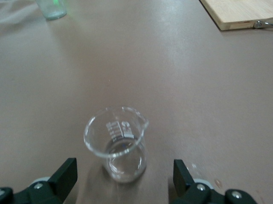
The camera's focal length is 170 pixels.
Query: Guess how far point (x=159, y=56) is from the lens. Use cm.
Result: 29.5 cm
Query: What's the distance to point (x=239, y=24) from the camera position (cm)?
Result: 32.2 cm
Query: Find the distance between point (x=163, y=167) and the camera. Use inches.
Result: 6.4 in
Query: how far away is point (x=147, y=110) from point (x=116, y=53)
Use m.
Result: 0.160 m
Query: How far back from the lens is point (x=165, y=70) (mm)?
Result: 266 mm
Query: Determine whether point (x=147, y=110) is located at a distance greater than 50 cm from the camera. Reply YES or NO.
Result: NO
